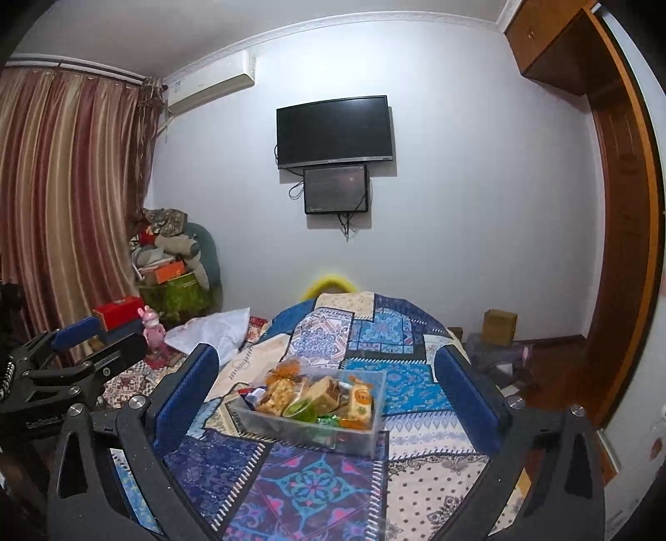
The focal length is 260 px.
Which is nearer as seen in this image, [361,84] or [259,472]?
[259,472]

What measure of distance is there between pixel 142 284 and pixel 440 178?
213.6 cm

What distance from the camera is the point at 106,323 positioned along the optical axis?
87.9 cm

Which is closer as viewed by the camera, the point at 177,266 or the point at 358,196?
the point at 358,196

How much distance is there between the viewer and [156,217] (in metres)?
1.777

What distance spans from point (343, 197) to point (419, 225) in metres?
0.495

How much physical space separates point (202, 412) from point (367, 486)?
384 mm

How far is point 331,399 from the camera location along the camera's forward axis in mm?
405

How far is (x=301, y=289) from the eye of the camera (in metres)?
1.774

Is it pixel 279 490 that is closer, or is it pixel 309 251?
pixel 279 490

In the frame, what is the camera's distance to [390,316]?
82.0 centimetres

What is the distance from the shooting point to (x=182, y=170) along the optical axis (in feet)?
5.894

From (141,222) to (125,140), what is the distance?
768 millimetres

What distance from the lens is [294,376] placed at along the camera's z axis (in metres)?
0.479

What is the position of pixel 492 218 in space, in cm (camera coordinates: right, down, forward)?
(104.0, -36.4, 133.5)

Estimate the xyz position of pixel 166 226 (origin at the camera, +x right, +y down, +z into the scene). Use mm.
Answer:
(-1281, -404, 1770)

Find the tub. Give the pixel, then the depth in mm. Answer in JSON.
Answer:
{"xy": [310, 428], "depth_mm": 356}

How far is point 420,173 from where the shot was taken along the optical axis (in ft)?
4.584
